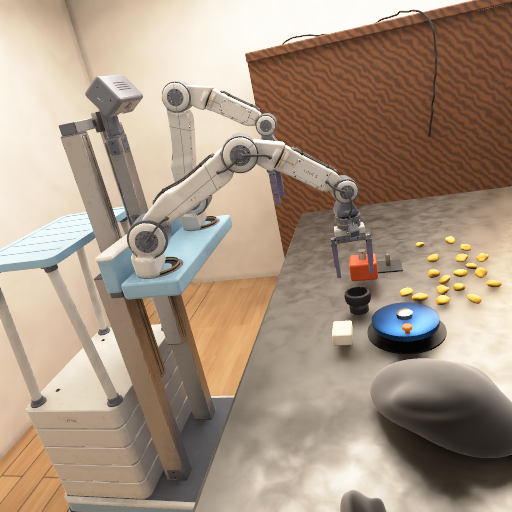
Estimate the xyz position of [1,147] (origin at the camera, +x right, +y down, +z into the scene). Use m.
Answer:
(-1.394, -0.594, 2.429)

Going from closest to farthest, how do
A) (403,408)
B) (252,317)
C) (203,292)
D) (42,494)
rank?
(403,408), (42,494), (252,317), (203,292)

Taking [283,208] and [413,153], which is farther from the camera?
[283,208]

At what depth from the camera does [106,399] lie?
57.72 inches

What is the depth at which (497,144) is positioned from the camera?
2358 mm

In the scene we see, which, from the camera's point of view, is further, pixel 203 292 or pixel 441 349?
pixel 203 292

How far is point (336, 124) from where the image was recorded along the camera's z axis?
2.49 meters

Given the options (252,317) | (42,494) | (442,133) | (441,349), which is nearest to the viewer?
(441,349)

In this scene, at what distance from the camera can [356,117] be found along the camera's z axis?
244.9 centimetres

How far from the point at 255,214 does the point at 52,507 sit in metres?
2.25

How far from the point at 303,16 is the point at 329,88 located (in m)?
0.74

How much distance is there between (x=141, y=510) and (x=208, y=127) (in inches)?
97.97

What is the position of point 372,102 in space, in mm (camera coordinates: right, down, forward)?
(631, -831, 2402)

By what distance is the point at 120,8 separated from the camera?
9.963ft

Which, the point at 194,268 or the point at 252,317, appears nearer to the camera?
the point at 194,268

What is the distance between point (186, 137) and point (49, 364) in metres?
1.84

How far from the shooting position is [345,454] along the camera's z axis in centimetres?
84.5

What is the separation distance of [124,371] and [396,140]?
6.059 ft

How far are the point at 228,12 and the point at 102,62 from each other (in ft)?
3.27

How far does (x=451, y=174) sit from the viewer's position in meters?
2.47

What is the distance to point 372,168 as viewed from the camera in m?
2.54

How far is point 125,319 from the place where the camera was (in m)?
1.35

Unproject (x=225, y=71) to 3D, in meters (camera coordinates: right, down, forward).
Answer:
(-0.210, -1.273, 3.059)
